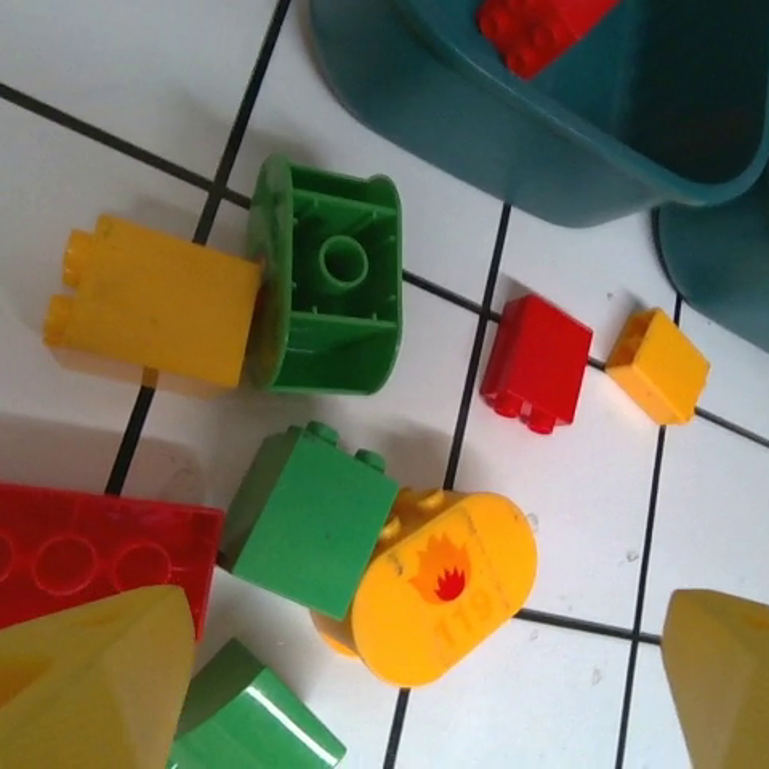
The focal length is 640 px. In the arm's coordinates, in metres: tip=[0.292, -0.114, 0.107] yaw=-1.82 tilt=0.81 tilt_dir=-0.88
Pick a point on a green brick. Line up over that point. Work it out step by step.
Green brick: pixel (310, 508)
Going straight down, the gripper lands at: (276, 570)
Offset right in the image ≈ 0.008 m
Offset up in the image ≈ 0.014 m
Image right, in the arm's axes = (cos(yaw), sin(yaw)) = (cos(-1.82), sin(-1.82)) = (-0.247, -0.969)
Image up, in the arm's axes = (-sin(yaw), cos(yaw)) = (0.969, -0.247)
Move = offset right × image right + offset up × image up = 0.008 × (-0.247, -0.969) + 0.014 × (0.969, -0.247) = (0.012, -0.011) m
Goal = tip + move = (0.292, -0.114) + (0.012, -0.011) = (0.304, -0.125) m
Distance to move = √(0.012² + (-0.011)²) = 0.016 m
Lined up already (within 0.02 m)? 0.016 < 0.02, so yes
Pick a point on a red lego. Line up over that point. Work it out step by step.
Red lego: pixel (540, 348)
Going straight down, the gripper lands at: (276, 570)
Offset right in the image ≈ 0.097 m
Offset up in the image ≈ 0.068 m
Image right, in the arm's axes = (cos(yaw), sin(yaw)) = (cos(-1.82), sin(-1.82)) = (-0.247, -0.969)
Image up, in the arm's axes = (-sin(yaw), cos(yaw)) = (0.969, -0.247)
Move = offset right × image right + offset up × image up = 0.097 × (-0.247, -0.969) + 0.068 × (0.969, -0.247) = (0.042, -0.111) m
Goal = tip + move = (0.292, -0.114) + (0.042, -0.111) = (0.334, -0.225) m
Distance to move = √(0.042² + (-0.111)²) = 0.119 m
Lined up already (within 0.02 m)? 0.119 ≥ 0.02, so no
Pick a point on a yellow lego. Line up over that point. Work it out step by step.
Yellow lego: pixel (657, 367)
Going straight down, the gripper lands at: (276, 570)
Offset right in the image ≈ 0.157 m
Offset up in the image ≈ 0.067 m
Image right, in the arm's axes = (cos(yaw), sin(yaw)) = (cos(-1.82), sin(-1.82)) = (-0.247, -0.969)
Image up, in the arm's axes = (-sin(yaw), cos(yaw)) = (0.969, -0.247)
Move = offset right × image right + offset up × image up = 0.157 × (-0.247, -0.969) + 0.067 × (0.969, -0.247) = (0.026, -0.169) m
Goal = tip + move = (0.292, -0.114) + (0.026, -0.169) = (0.318, -0.283) m
Distance to move = √(0.026² + (-0.169)²) = 0.171 m
Lined up already (within 0.02 m)? 0.171 ≥ 0.02, so no
